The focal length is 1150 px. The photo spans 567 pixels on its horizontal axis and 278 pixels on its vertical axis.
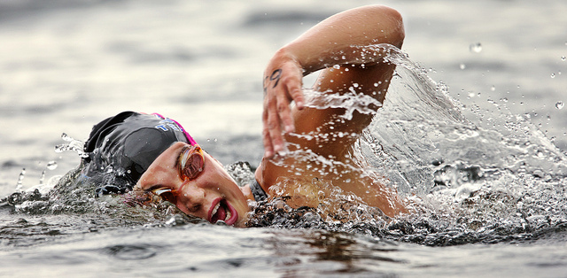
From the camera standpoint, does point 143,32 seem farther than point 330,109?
Yes

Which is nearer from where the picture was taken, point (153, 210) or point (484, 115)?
point (153, 210)

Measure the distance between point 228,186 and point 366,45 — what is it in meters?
1.03

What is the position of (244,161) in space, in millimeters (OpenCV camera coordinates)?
(-339, 199, 10102)

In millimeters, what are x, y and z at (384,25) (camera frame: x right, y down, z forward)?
(500, -561, 5652)

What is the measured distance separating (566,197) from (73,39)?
12309 millimetres

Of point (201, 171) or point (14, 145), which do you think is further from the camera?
point (14, 145)

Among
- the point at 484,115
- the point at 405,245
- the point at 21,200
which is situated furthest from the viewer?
the point at 484,115

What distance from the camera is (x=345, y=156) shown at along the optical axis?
6141 millimetres

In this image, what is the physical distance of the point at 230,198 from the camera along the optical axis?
5.74 metres

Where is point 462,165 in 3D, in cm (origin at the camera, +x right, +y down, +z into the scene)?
(100, 15, 646)

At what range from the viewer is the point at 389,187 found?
6203 millimetres

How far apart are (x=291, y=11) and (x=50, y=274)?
1322 centimetres

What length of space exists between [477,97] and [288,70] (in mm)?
6933

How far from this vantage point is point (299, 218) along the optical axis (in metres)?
5.47

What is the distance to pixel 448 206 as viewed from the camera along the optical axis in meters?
6.06

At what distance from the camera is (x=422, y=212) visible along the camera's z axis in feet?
19.4

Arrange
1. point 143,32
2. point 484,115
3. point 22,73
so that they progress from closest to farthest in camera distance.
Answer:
point 484,115 < point 22,73 < point 143,32

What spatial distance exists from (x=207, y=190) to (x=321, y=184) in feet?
1.95

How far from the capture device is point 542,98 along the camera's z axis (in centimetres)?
1155

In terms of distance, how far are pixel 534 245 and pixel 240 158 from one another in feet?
20.8

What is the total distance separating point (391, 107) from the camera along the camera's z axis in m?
6.29

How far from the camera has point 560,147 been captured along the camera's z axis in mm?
10062
